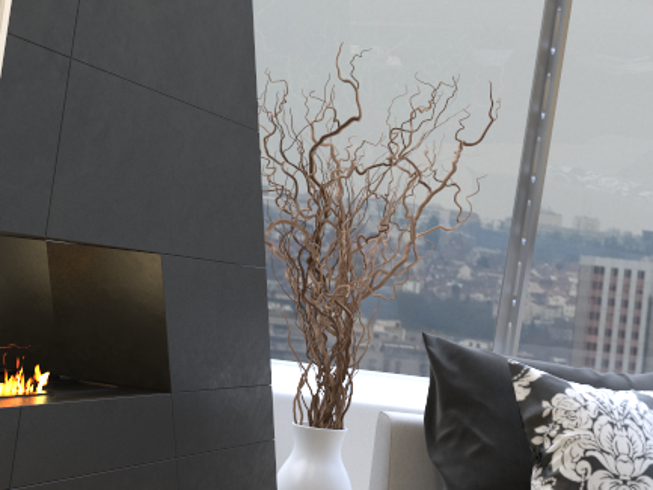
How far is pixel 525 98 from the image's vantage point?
6.11m

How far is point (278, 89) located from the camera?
615 centimetres

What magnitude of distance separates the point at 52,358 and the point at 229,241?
0.65m

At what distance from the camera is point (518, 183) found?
6.22 metres

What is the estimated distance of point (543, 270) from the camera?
6.33 metres

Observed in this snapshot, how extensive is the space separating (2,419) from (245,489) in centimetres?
158

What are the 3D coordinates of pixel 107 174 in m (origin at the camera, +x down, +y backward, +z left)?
(-0.18, -3.47, 0.56)

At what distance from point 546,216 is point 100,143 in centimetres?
327

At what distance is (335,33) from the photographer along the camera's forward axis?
6.07 meters

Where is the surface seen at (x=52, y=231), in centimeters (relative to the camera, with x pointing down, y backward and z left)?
(-3, -325, 66)

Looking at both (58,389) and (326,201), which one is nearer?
(58,389)

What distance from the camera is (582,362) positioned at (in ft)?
21.1

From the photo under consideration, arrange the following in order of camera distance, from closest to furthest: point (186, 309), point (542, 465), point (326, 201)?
point (186, 309)
point (542, 465)
point (326, 201)

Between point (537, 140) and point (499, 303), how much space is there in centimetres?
82

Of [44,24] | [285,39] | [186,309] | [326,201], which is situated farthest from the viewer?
[285,39]

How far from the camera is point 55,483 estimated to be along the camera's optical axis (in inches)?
134

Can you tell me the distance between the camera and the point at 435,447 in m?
4.70

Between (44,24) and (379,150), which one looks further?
(379,150)

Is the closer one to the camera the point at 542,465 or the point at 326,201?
the point at 542,465

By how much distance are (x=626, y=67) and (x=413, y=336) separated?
5.32 ft

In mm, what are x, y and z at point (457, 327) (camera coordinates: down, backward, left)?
(394, -6414, -628)

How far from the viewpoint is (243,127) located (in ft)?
13.9

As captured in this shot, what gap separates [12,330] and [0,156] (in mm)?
936
